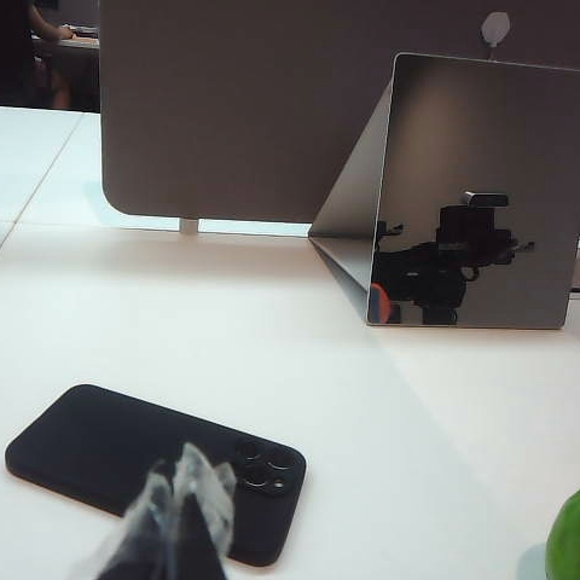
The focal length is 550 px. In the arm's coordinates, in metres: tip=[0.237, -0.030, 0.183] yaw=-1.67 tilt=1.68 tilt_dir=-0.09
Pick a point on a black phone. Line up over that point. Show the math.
Black phone: at (108, 454)
Where the gripper would land: below the image
Error right in the image ≈ -0.053 m
Error up in the image ≈ 0.182 m
Image right, in the arm's axes = (cos(yaw), sin(yaw)) = (cos(-1.67), sin(-1.67)) = (-0.099, -0.995)
Image up, in the arm's axes = (-sin(yaw), cos(yaw)) = (0.995, -0.099)
Move = error right × image right + error up × image up = -0.053 × (-0.099, -0.995) + 0.182 × (0.995, -0.099) = (0.186, 0.035) m
Goal = tip + move = (0.237, -0.030) + (0.186, 0.035) = (0.423, 0.005) m
Length of the move = √(0.186² + 0.035²) = 0.189 m
Lined up to begin with (within 0.02 m)? 0.189 ≥ 0.02, so no
